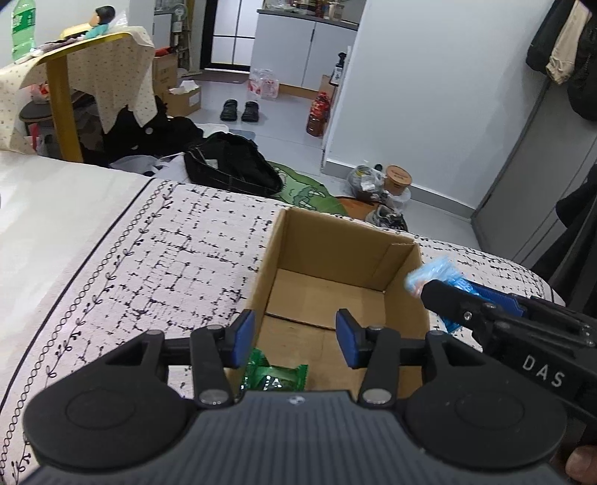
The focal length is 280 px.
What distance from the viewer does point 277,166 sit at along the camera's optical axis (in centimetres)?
132.8

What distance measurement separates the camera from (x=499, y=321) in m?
0.095

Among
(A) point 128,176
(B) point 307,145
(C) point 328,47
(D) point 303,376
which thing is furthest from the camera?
(C) point 328,47

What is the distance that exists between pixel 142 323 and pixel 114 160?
1130 millimetres

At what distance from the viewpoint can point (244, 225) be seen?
394mm

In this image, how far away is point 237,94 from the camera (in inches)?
78.59

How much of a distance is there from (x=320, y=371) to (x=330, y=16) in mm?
2445

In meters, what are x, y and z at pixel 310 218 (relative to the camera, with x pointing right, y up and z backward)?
(0.015, 0.033, -0.294)

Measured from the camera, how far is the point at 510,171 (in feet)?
3.482

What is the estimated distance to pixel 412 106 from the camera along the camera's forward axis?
106.2 centimetres

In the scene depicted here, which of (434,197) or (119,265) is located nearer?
(119,265)

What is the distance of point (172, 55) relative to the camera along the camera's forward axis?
4.274 feet

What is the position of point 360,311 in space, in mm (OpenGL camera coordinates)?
(78, -74, -325)

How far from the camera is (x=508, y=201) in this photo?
1072mm

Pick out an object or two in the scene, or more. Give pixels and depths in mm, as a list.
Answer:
- green snack packet (276, 377): 226 mm
- cardboard box (343, 239): 303 mm
- patterned bedspread (149, 261): 327 mm

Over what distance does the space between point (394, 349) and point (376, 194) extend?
3.980 feet

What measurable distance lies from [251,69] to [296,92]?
456 mm

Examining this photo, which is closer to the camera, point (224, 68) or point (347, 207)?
point (347, 207)
